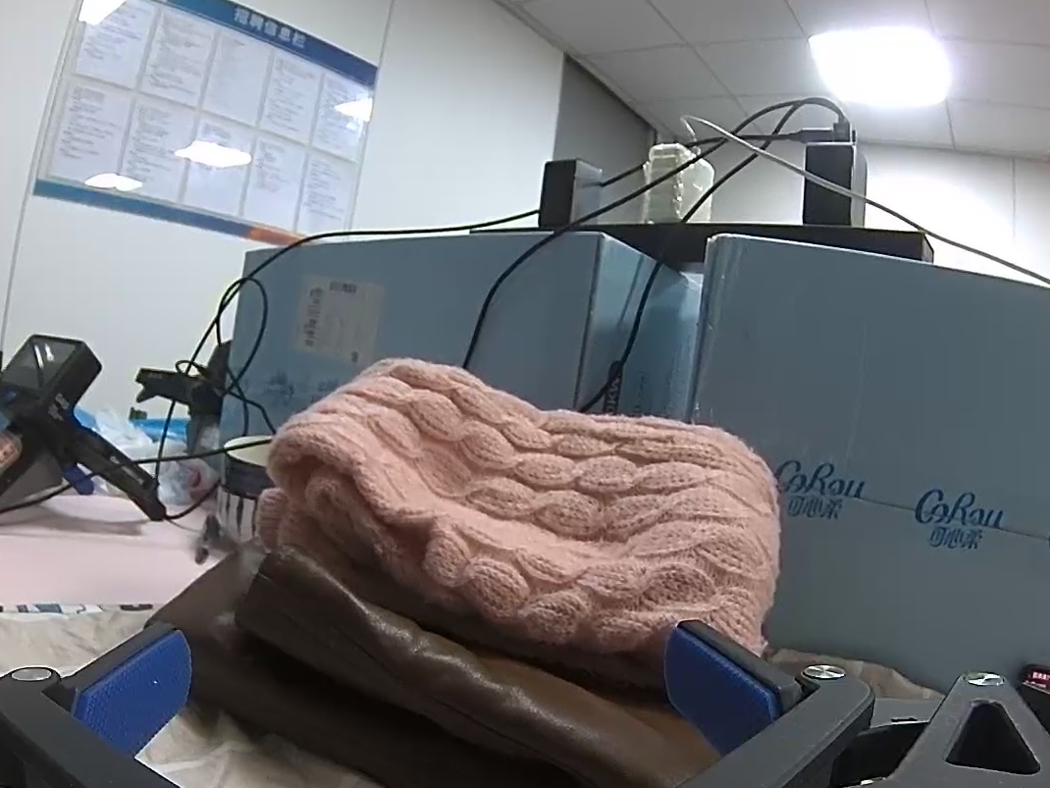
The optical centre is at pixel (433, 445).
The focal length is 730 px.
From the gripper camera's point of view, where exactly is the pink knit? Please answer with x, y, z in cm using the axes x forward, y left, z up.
[31.3, -6.4, -3.5]
